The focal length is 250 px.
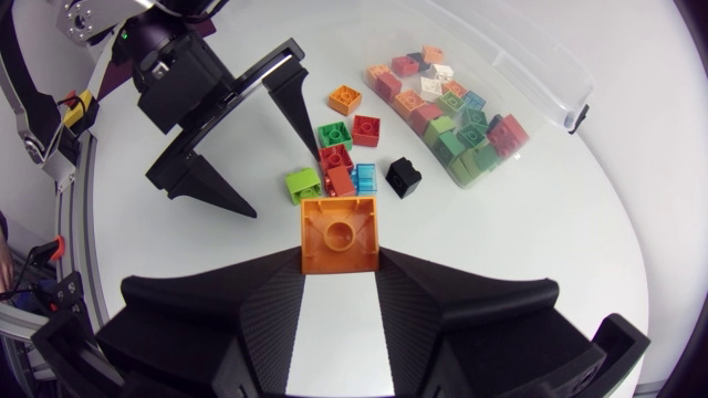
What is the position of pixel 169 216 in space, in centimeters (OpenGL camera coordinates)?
(-20.9, -3.6, -24.8)

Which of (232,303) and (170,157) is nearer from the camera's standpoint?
(232,303)

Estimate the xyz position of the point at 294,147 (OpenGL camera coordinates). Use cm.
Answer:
(-6.0, 4.7, -29.9)

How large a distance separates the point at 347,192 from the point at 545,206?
29.6 cm

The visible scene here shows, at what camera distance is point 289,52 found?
0.561 feet

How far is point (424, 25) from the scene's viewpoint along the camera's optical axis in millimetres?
190

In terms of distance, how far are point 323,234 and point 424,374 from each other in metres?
0.07

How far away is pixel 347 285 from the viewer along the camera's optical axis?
22.9 cm

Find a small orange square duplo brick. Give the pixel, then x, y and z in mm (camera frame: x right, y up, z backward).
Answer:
(340,230), at (-2, -18, -99)

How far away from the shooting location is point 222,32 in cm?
44.5

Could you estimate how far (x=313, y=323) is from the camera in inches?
8.27

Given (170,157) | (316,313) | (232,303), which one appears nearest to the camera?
(232,303)

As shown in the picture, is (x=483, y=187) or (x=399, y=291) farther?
(x=483, y=187)

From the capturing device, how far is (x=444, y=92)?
228mm

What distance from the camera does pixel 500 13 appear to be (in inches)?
9.14

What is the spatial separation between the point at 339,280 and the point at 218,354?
20.6 cm

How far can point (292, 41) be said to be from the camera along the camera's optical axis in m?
0.17

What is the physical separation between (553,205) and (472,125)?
8.69 inches
